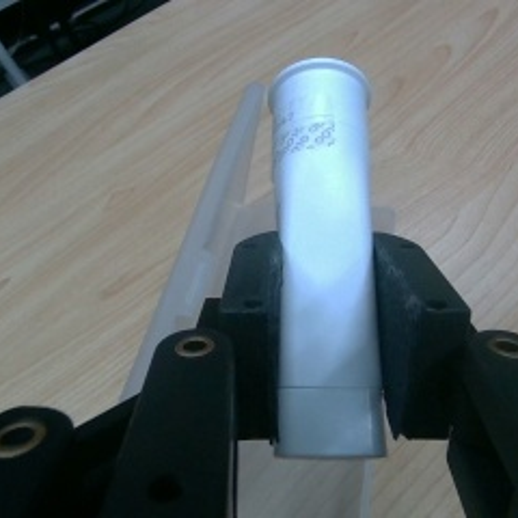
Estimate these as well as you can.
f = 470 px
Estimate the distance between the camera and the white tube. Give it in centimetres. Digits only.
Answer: 9.9
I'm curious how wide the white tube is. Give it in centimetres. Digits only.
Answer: 1.9
